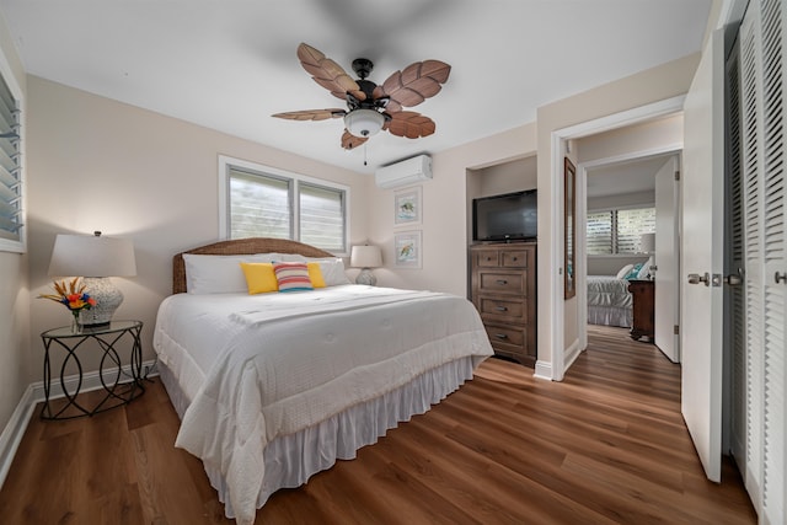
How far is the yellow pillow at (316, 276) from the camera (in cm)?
324.2
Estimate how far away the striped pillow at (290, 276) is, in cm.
294.7
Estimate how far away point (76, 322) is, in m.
2.053
